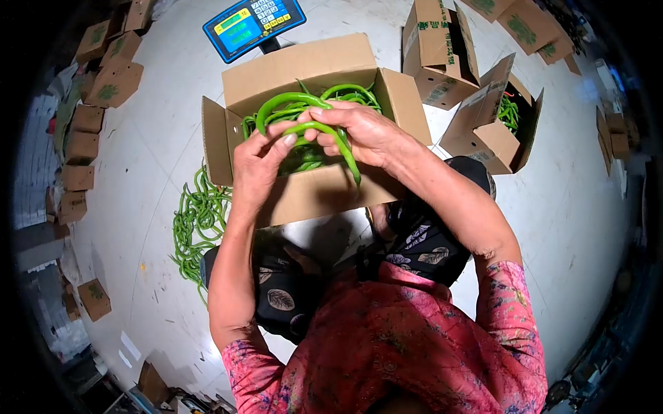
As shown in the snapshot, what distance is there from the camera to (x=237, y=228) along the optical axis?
259 mm

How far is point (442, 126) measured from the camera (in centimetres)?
69.4

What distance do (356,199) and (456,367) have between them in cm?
33.8

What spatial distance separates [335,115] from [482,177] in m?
0.244

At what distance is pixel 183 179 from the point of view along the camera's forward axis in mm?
719

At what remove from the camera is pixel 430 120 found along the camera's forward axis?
2.346 ft

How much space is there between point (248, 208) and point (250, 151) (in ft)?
0.239

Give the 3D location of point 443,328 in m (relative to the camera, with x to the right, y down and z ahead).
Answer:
(0.153, 0.174, 0.246)

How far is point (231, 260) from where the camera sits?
26.2cm

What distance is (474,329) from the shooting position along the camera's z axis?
194 mm

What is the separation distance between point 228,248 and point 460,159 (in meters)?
0.381

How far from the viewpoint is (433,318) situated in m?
0.275

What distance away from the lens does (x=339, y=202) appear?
0.417 metres

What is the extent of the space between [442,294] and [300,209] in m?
0.350

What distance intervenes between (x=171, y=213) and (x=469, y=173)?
3.440ft

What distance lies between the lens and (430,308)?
29.4 centimetres

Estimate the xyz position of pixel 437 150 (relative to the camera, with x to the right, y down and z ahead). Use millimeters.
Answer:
(369, -221, 710)

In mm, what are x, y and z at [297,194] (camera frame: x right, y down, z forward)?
(-79, -29, 411)
